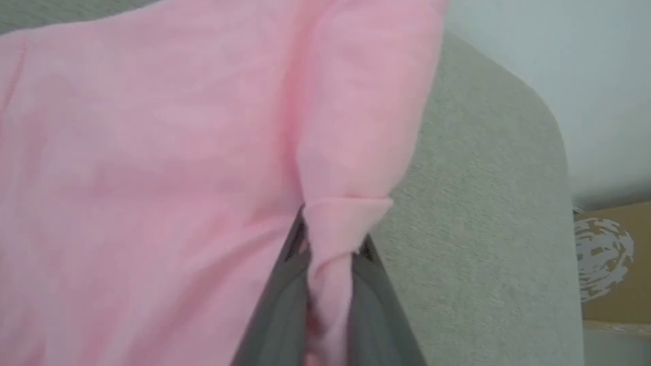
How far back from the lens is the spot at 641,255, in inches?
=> 24.7
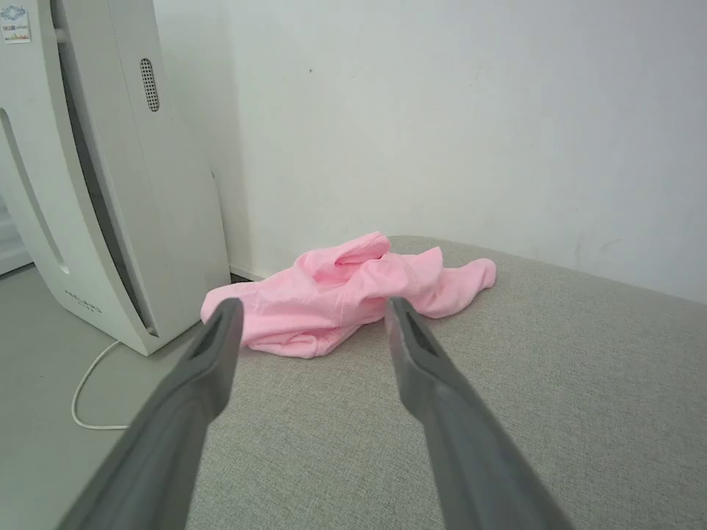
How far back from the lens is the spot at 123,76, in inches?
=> 21.8
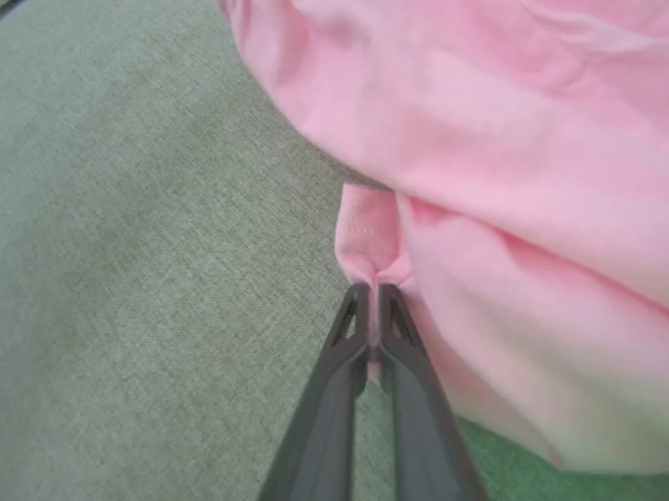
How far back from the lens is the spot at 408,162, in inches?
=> 3.9
